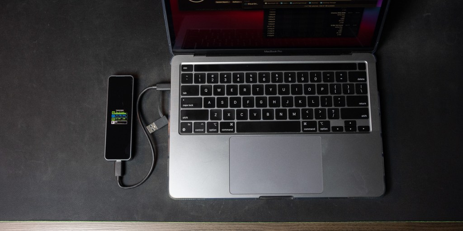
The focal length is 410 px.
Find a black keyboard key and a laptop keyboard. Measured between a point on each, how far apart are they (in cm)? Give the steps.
Black keyboard key: at (267, 127), depth: about 60.0 cm
Laptop keyboard: at (273, 98), depth: about 60.8 cm
Gap in the image plane: about 4.2 cm
Depth gap = 60.8 - 60.0 = 0.8 cm
Total distance = sqrt(gap in the image plane^2 + depth gap^2) = sqrt(4.2^2 + 0.8^2) = 4.3 cm
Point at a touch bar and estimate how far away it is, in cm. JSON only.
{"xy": [273, 66], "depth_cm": 61.8}
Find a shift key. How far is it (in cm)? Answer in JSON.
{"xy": [354, 113], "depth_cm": 60.1}
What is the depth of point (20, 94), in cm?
64.1
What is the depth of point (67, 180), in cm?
61.5
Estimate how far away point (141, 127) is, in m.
0.624
